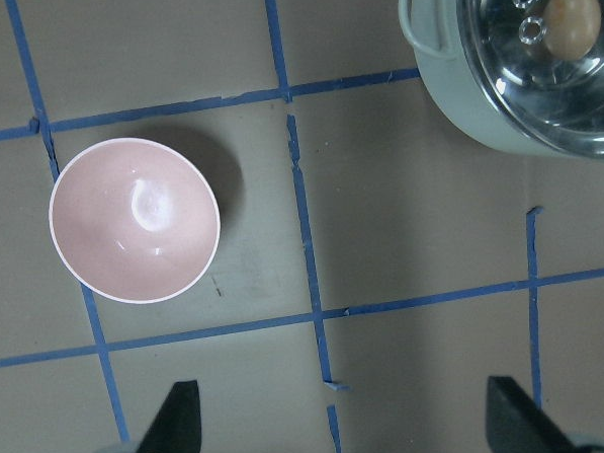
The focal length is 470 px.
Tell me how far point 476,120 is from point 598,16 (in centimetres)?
12.7

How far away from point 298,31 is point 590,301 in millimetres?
427

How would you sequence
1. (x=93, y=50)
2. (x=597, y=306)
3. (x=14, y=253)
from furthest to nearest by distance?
(x=597, y=306), (x=14, y=253), (x=93, y=50)

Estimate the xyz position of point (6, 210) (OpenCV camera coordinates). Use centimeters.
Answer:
(-30.0, -1.6, 47.6)

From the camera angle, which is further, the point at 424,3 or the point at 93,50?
the point at 93,50

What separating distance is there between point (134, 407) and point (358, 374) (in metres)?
0.26

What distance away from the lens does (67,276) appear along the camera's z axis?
495 millimetres

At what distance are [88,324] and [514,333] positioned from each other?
0.47 m

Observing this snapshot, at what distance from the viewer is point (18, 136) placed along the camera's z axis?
1.506 ft

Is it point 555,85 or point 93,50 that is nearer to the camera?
point 555,85

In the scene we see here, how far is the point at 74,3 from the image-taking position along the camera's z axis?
43.2 cm

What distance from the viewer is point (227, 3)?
17.19 inches

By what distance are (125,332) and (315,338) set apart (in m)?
0.21

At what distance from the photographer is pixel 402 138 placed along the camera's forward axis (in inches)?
18.53

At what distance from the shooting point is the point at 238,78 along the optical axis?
453 mm

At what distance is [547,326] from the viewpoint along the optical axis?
526 mm

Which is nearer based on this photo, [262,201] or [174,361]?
[262,201]

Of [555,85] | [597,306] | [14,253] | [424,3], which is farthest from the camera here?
[597,306]

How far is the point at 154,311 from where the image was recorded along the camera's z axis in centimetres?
50.7

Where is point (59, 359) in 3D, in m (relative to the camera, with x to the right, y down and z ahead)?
(-0.267, 0.146, 0.517)

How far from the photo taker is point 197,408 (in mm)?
144

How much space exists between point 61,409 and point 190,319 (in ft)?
0.61

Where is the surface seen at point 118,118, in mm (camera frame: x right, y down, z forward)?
(-179, -106, 458)
